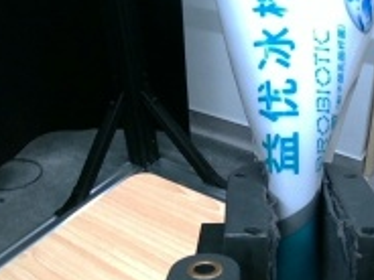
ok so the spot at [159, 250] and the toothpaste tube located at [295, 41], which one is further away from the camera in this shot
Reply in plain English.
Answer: The farther one is the spot at [159, 250].
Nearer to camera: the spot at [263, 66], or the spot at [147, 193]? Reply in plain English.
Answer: The spot at [263, 66] is nearer.
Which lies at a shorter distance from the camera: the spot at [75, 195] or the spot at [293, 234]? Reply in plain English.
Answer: Should be the spot at [293, 234].
